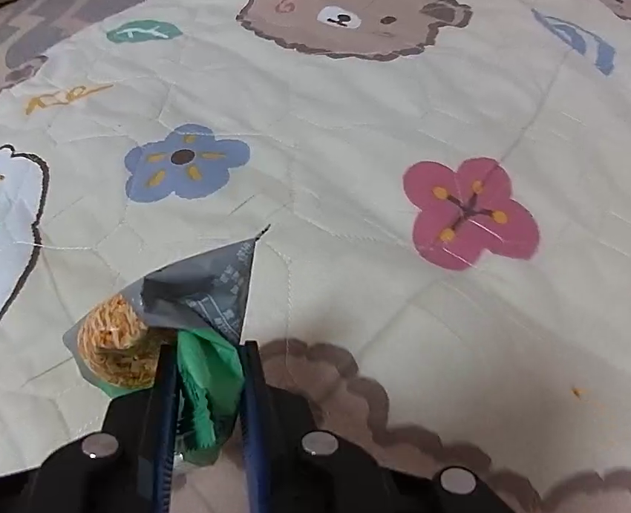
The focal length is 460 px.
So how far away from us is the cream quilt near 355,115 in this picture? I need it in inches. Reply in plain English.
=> Its depth is about 11.7 inches.
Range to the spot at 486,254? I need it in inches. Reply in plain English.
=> Roughly 9.0 inches from the viewpoint.
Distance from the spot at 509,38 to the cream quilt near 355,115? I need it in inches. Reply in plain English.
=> My estimate is 7.3 inches.
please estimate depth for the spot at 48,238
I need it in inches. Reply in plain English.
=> Maybe 9.7 inches.
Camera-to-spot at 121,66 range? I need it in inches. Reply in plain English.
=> The spot at 121,66 sits about 14.8 inches away.
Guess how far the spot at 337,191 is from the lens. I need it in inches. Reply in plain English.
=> 10.1 inches, roughly.
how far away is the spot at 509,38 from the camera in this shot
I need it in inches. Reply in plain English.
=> Maybe 13.6 inches.
